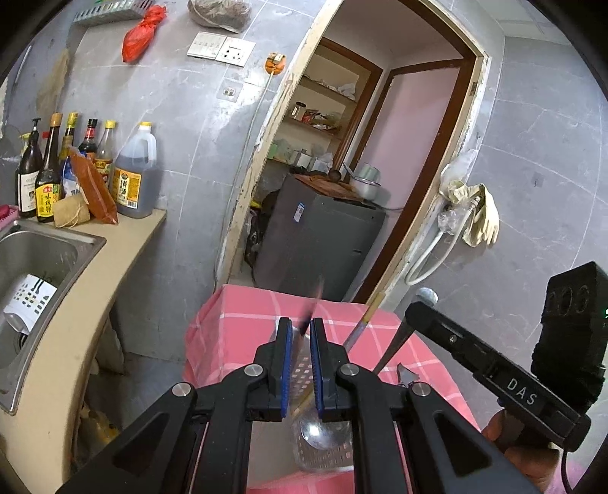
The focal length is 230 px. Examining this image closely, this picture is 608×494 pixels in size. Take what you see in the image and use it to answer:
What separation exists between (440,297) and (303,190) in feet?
2.85

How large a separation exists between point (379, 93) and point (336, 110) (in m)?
0.43

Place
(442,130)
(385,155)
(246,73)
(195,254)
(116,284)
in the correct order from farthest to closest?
1. (385,155)
2. (442,130)
3. (195,254)
4. (246,73)
5. (116,284)

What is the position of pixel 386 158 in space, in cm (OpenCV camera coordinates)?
(58.5, -72.6, 141.1)

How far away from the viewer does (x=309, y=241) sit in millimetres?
1224

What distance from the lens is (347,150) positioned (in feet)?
5.92

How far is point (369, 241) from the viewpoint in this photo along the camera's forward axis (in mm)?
1350

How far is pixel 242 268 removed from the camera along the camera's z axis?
6.076 ft

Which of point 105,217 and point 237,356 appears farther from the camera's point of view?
point 105,217

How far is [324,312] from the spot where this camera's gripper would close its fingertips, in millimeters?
341

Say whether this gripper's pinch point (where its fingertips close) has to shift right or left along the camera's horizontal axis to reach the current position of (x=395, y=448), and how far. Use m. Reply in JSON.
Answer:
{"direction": "right", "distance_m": 0.025}

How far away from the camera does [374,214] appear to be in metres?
1.27

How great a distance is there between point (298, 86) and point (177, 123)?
161.2cm

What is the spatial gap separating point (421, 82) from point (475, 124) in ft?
2.54

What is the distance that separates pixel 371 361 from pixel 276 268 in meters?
1.04

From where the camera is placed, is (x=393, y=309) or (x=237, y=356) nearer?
(x=237, y=356)

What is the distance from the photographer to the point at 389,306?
109.0 centimetres

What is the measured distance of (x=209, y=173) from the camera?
1.939 ft

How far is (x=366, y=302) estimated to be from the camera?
1.13 m

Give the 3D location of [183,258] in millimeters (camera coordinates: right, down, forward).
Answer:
(-382, -21, 700)

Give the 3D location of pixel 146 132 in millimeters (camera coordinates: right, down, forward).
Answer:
(-385, -330, 421)

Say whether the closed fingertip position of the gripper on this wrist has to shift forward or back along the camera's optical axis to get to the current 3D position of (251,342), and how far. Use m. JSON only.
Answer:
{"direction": "forward", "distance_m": 0.219}

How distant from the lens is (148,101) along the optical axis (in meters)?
0.42

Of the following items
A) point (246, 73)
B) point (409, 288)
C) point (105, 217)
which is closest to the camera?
point (105, 217)

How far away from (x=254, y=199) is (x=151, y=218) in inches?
55.09

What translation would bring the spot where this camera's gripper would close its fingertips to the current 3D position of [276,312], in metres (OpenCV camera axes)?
(-0.043, 0.052, 0.290)

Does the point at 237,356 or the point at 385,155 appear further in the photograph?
the point at 385,155
